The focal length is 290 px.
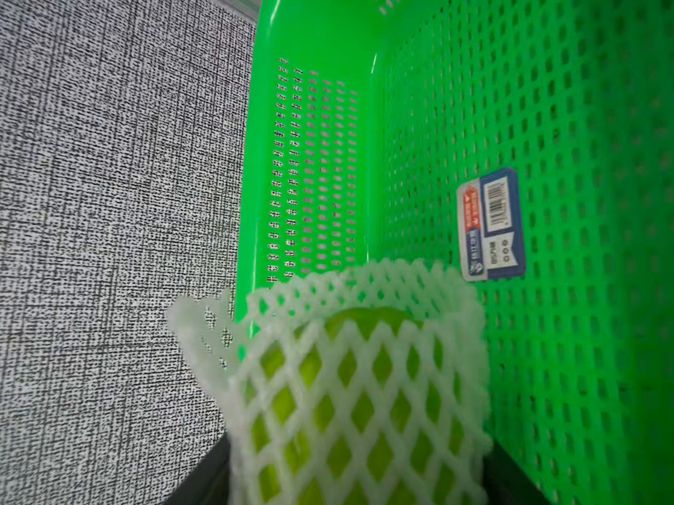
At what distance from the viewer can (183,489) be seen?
0.210ft

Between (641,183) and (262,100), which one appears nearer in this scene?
(641,183)

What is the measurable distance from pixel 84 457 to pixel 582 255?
1.331 feet

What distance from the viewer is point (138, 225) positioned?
1.022 ft

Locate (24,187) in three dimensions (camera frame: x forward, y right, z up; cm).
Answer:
(26.8, -27.1, 5.3)

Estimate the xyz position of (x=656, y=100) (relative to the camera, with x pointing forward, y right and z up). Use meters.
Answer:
(0.099, 0.116, 0.052)

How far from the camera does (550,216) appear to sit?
0.123m

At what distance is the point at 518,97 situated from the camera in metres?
0.141

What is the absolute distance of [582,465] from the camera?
0.345 feet

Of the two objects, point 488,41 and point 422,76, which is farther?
point 422,76

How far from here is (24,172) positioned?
0.269 metres

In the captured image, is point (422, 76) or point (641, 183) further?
point (422, 76)

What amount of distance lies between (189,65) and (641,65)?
40.3 cm

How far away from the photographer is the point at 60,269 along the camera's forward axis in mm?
276

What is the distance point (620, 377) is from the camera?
0.323 ft

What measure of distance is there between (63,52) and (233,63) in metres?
0.161

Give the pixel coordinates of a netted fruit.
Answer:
(359, 388)

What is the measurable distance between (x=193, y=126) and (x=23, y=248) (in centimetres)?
18.9
